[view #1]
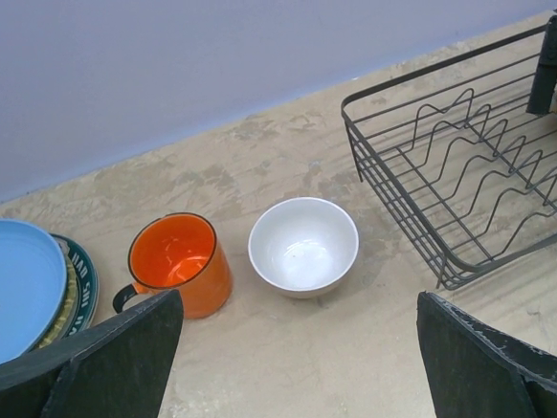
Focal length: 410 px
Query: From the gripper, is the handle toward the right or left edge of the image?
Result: left
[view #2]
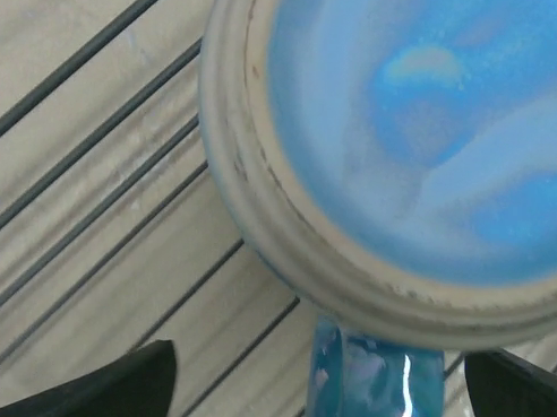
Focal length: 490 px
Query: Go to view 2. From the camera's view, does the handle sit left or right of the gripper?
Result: right
